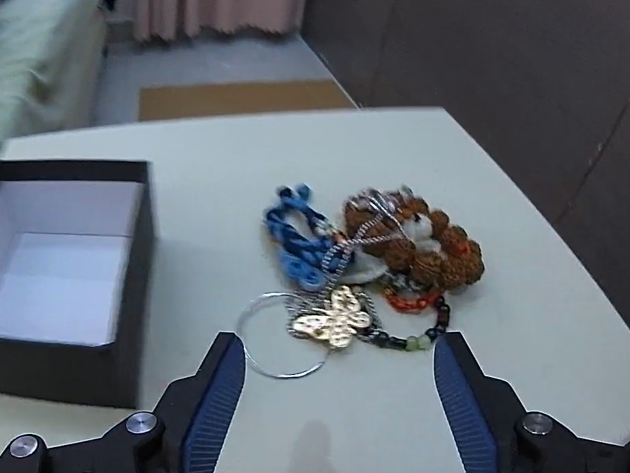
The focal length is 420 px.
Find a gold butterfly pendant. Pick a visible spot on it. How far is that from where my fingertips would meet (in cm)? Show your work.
Where the fingertips would meet: pixel (336, 341), depth ~ 13.1 cm
Gold butterfly pendant: pixel (335, 325), depth ~ 22.5 cm
Forward = object depth - fingertip depth = 22.5 - 13.1 = 9.4 cm
Right of the fingertips ~ -0.1 cm
Down from the fingertips ~ 1.6 cm
Distance = sqrt(forward**2 + right**2 + down**2) = sqrt(9.4**2 + (-0.1)**2 + 1.6**2) = 9.5 cm
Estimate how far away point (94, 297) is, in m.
0.206
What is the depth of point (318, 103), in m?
1.317
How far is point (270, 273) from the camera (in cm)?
24.8
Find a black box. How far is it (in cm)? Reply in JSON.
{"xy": [34, 304], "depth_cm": 19.1}
